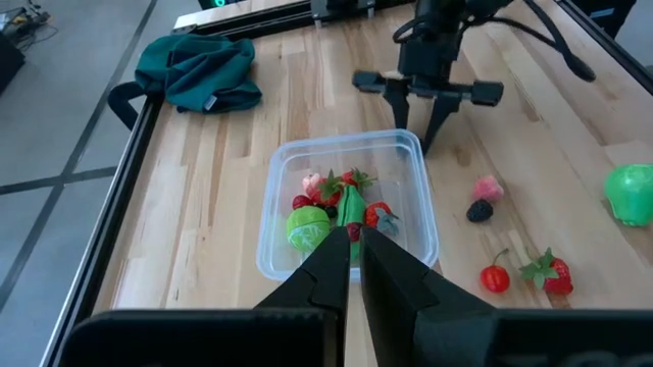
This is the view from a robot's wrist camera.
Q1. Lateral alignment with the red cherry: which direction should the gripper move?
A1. right

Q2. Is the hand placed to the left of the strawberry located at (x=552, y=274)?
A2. yep

